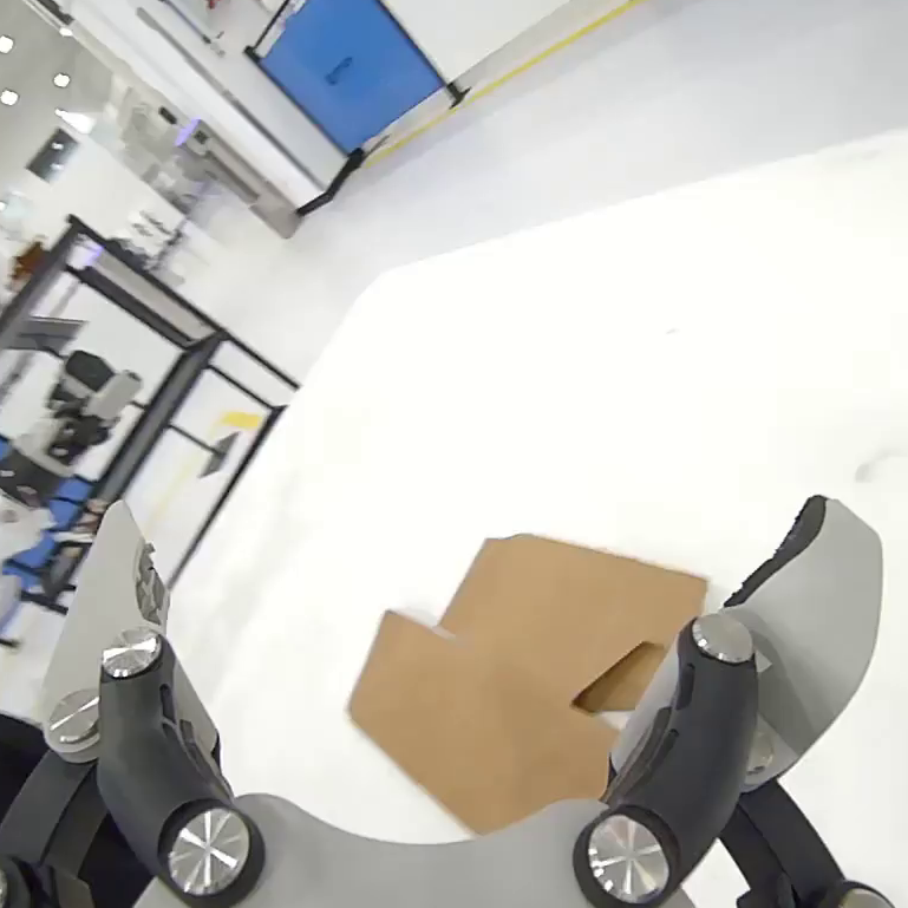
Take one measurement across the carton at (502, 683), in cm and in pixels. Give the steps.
Physical size ≈ 16.2 cm
Endpoints: (437, 802), (579, 545)
Size in the image = sqrt((579 - 437)^2 + (802 - 545)^2) = 294 px
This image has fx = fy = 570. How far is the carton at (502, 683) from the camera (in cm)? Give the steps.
Depth = focal length * physical size / size in the image = 570 * 16.2 / 294 = 31.4 cm
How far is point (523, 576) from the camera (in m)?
0.35
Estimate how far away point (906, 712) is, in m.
0.19
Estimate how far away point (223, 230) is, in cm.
451.8
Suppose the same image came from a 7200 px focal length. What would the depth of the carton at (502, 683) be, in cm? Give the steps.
Depth = focal length * physical size / size in the image = 7200 * 16.2 / 294 = 396.7 cm
